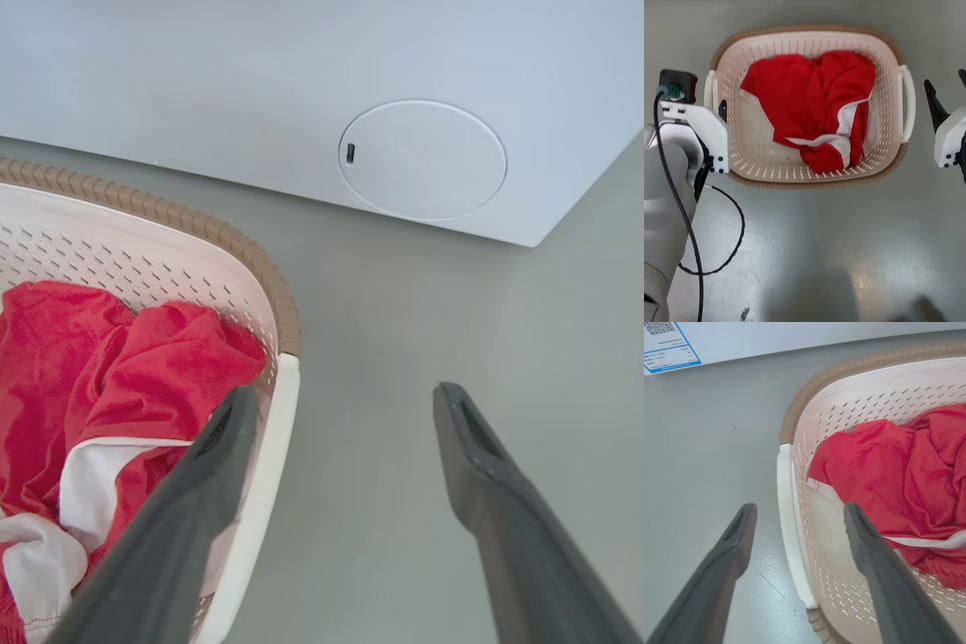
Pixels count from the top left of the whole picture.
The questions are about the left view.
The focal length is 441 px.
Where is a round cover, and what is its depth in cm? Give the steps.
Location: (422, 159)
Edge pixels: (342, 153), (506, 169)
Size in pixels = sqrt((506 - 342)**2 + (169 - 153)**2) = 165 px
True size ~ 10.6 cm
Depth = focal length * true size / size in pixels = 441 * 10.6 / 165 = 28.3 cm
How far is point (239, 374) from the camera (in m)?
0.238
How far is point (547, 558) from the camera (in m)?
0.063
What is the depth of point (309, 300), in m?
0.343
